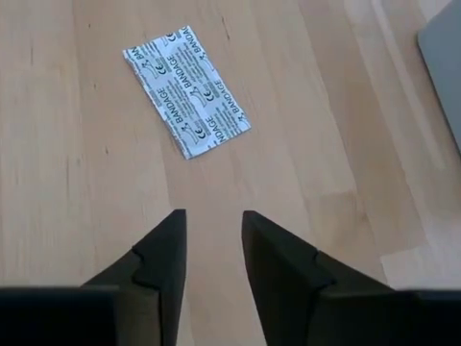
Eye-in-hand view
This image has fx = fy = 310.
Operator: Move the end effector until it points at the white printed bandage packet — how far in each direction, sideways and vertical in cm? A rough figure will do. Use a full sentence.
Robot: To point right at the white printed bandage packet, I need to shift 1 cm left and 2 cm up.
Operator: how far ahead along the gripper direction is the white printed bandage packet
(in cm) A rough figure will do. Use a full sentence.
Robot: Looking down the gripper's axis, the fingertips are behind the white printed bandage packet by 13 cm.
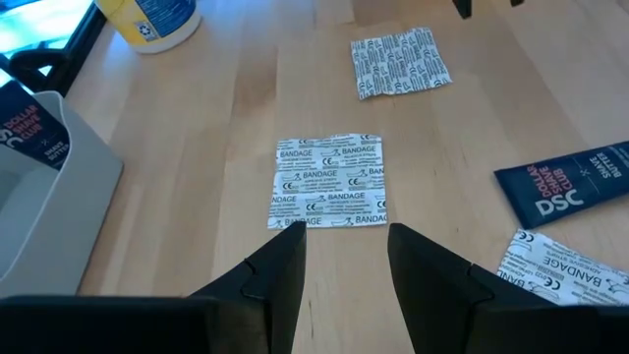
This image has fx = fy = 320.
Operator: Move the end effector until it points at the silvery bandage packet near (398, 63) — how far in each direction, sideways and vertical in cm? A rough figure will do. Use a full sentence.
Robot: To point right at the silvery bandage packet near (398, 63), I need to shift 7 cm right and 6 cm up.
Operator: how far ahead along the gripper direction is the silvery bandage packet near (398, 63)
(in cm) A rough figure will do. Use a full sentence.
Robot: Looking down the gripper's axis, the fingertips are behind the silvery bandage packet near (398, 63) by 24 cm.
